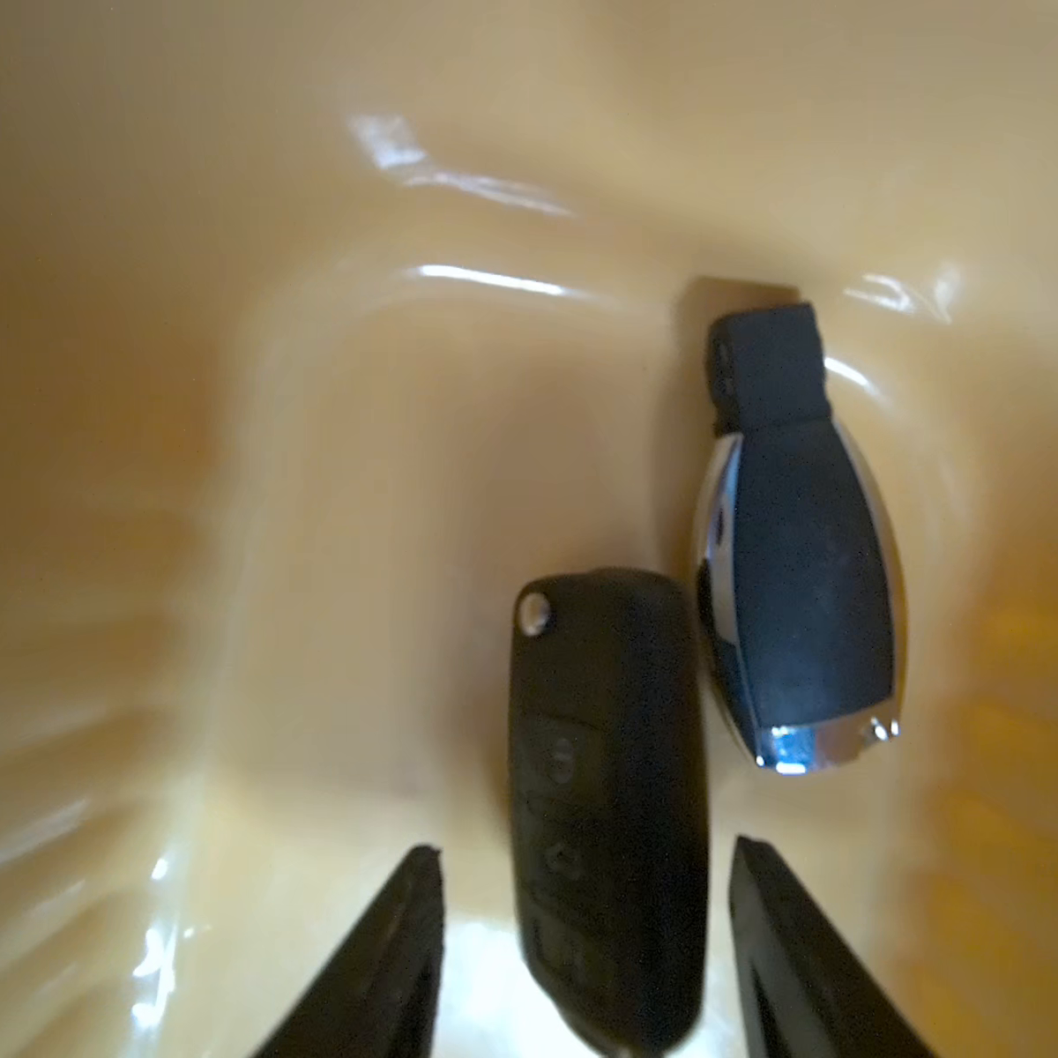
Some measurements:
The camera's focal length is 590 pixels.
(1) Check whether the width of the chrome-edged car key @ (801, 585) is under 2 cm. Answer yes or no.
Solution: No
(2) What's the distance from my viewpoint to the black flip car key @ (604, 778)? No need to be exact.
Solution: Approx. 8 cm
